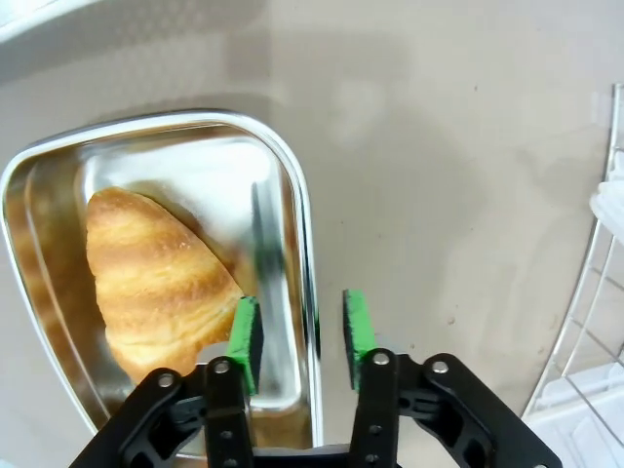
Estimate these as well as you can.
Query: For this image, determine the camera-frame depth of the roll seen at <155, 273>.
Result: approx. 14.2 centimetres
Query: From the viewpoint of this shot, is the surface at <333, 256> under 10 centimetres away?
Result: no
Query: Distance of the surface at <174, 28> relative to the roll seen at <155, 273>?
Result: approx. 11.1 centimetres
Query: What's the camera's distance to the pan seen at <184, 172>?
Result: approx. 15.0 centimetres
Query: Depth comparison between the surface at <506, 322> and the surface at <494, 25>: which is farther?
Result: the surface at <506, 322>
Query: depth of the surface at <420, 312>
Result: approx. 17.7 centimetres
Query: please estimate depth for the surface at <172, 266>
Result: approx. 14.4 centimetres
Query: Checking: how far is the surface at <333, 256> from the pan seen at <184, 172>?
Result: approx. 7.9 centimetres
